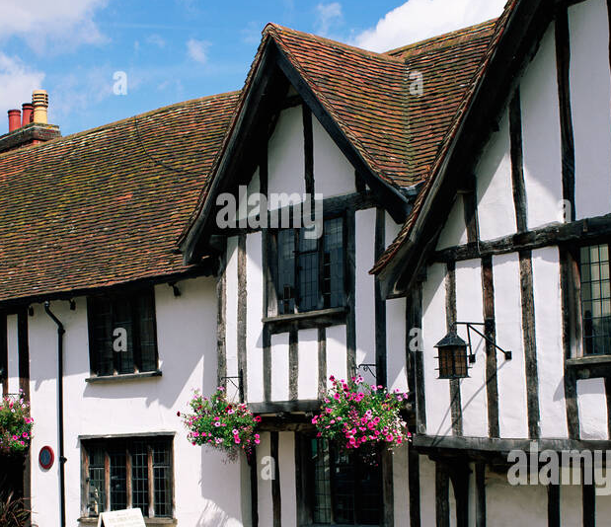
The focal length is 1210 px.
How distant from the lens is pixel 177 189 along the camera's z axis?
19364mm

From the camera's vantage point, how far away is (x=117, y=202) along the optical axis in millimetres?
20332

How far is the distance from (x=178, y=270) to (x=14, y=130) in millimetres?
11650

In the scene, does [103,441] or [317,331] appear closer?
[317,331]

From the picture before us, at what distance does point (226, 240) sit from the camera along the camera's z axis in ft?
54.6

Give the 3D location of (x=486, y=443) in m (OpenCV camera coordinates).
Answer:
(1.92, 1.92, 12.95)

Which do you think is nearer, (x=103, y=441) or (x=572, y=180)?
(x=572, y=180)

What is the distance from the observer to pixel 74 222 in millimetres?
20747

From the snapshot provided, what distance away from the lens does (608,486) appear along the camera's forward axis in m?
12.6

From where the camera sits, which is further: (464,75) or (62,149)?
(62,149)

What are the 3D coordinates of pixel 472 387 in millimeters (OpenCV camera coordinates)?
(1816, 1350, 13253)

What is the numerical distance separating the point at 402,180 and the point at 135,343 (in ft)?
19.2

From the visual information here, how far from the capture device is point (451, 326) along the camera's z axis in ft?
44.5

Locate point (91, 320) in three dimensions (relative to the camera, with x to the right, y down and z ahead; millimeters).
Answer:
(-3342, 886, 18787)

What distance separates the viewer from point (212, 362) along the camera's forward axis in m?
17.1

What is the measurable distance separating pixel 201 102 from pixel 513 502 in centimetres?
1037

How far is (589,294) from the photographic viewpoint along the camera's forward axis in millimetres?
12547

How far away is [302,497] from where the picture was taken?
52.0 feet

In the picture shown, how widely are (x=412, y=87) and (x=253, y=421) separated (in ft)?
16.8

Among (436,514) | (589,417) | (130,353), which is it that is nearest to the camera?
(589,417)

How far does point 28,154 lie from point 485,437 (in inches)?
566

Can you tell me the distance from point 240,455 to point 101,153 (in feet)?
25.9

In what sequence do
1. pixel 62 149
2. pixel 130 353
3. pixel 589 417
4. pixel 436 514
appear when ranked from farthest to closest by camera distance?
pixel 62 149
pixel 130 353
pixel 436 514
pixel 589 417
